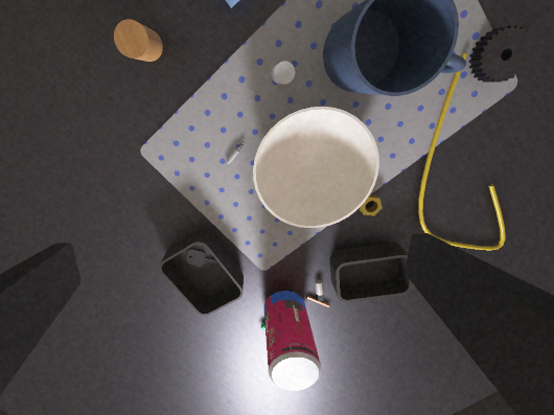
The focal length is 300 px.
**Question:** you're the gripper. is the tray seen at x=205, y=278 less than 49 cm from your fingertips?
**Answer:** yep

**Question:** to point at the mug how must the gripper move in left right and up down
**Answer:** 17.3 cm right; 10.5 cm up

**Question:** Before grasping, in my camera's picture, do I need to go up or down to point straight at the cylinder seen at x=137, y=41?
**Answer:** up

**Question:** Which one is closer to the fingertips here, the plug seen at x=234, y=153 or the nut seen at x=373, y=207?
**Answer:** the plug

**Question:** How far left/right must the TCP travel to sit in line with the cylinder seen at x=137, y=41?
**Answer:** 10.0 cm left

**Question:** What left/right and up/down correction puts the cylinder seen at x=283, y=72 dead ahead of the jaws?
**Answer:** 4.6 cm right; 7.0 cm up

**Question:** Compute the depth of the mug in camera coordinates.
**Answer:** 33.1 cm

